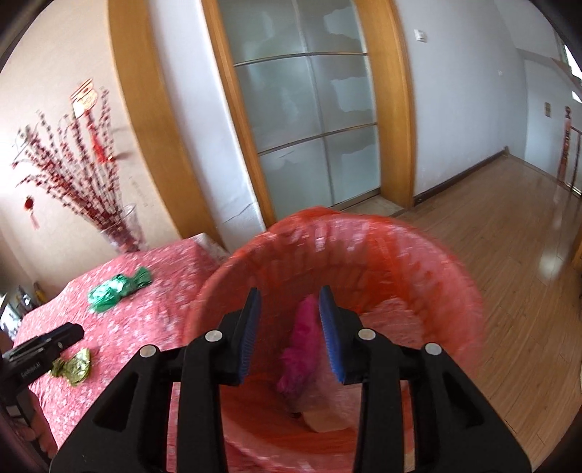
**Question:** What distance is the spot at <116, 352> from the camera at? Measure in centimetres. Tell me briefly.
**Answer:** Estimated at 18.4 centimeters.

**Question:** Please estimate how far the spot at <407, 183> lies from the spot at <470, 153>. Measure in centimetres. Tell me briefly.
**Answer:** Approximately 103.9 centimeters.

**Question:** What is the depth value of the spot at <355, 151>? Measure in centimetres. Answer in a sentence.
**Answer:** Its depth is about 137.9 centimeters.

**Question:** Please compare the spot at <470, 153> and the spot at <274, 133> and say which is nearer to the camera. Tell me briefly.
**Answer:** The spot at <274, 133>.

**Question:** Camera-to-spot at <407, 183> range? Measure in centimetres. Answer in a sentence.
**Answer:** Its depth is about 130.0 centimeters.

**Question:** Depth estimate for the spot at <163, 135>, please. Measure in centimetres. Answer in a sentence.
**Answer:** That's 64.6 centimeters.

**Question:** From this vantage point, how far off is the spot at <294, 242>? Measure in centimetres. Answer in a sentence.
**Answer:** It's roughly 29.3 centimeters from the lens.

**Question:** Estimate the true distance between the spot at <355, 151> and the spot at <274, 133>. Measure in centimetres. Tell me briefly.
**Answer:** Approximately 57.7 centimeters.

